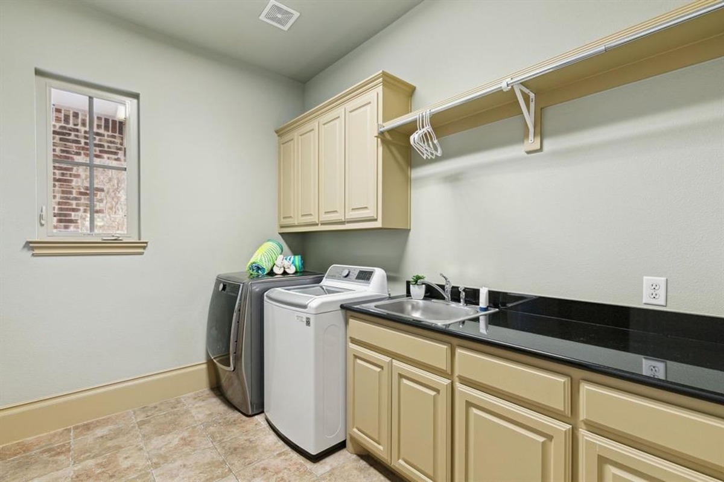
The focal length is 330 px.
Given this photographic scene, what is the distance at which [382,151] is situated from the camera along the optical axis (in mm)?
2152

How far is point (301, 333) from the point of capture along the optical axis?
1.89m

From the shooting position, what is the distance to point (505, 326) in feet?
4.78

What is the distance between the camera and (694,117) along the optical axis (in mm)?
1259

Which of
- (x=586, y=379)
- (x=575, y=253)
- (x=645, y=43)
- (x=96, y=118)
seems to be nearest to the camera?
(x=586, y=379)

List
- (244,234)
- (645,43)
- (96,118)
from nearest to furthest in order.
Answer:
(645,43)
(96,118)
(244,234)

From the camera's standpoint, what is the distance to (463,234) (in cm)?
201

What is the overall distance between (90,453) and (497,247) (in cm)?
264

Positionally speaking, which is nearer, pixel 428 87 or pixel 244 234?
pixel 428 87

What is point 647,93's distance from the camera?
53.5 inches

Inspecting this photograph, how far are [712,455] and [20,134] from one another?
11.4ft

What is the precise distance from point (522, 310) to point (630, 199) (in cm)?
69

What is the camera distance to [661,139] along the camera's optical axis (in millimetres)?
1327

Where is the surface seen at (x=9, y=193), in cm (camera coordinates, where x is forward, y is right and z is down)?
(204, -218, -29)

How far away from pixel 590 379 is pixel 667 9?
147cm

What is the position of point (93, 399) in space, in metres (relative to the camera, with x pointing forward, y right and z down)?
(2.30, -1.88, 1.10)

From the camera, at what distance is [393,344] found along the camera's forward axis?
1.63m

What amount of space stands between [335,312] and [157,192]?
5.84 feet

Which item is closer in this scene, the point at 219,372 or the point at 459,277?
the point at 459,277

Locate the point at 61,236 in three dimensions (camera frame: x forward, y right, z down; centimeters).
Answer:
(224, -204, -3)

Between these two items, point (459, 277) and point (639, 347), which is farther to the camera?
point (459, 277)

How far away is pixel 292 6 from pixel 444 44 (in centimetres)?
111

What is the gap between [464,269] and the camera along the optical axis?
2006 mm
